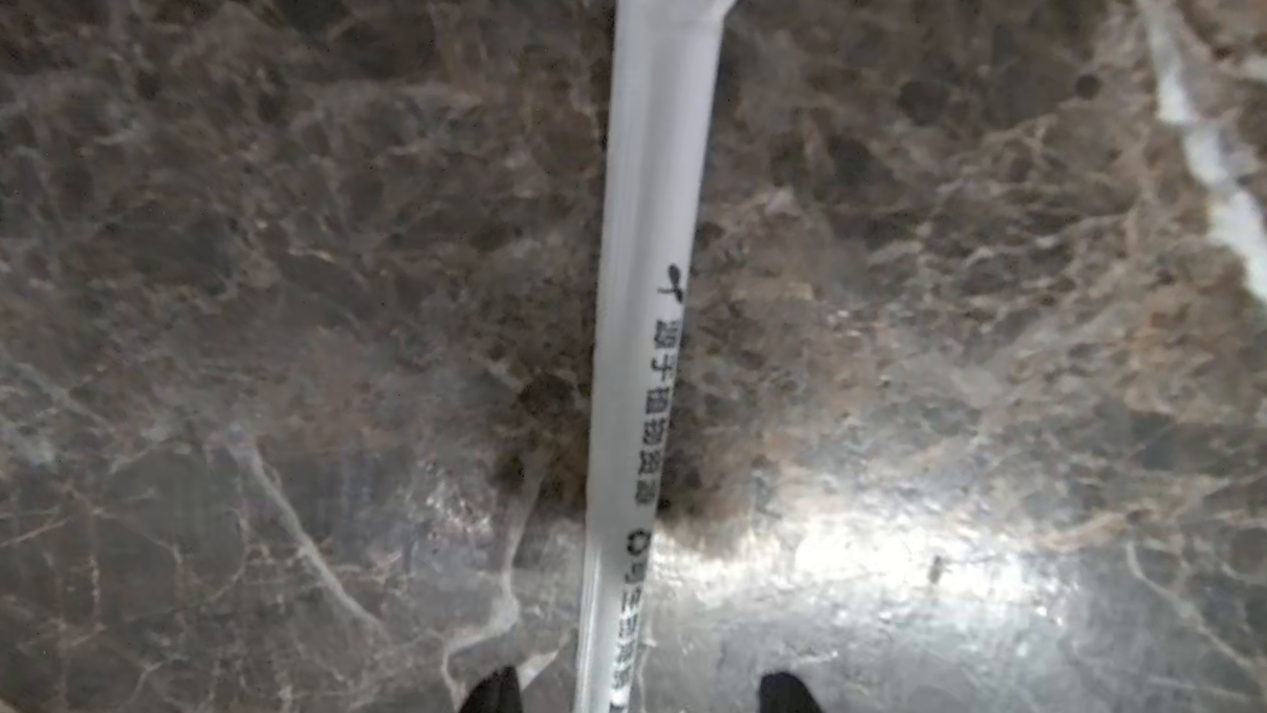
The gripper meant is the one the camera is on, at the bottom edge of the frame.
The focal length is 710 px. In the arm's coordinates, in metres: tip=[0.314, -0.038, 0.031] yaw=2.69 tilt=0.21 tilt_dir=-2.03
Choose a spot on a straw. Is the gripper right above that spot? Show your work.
Straw: pixel (643, 306)
Going straight down, the gripper lands at: (626, 612)
Error right in the picture: about 0.003 m
Error up in the picture: about 0.047 m
Picture right, in the arm's axes = (cos(yaw), sin(yaw)) = (cos(2.69), sin(2.69)) = (-0.900, 0.436)
Picture up, in the arm's axes = (-sin(yaw), cos(yaw)) = (-0.436, -0.900)
Move = error right * picture right + error up * picture up = 0.003 * (-0.900, 0.436) + 0.047 * (-0.436, -0.900) = (-0.023, -0.041) m
New position = tip + move = (0.314, -0.038) + (-0.023, -0.041) = (0.291, -0.079) m
Length of the move = sqrt((-0.023)^2 + (-0.041)^2) = 0.047 m
Lined up (within 0.02 m)? 0.047 >= 0.02, so no
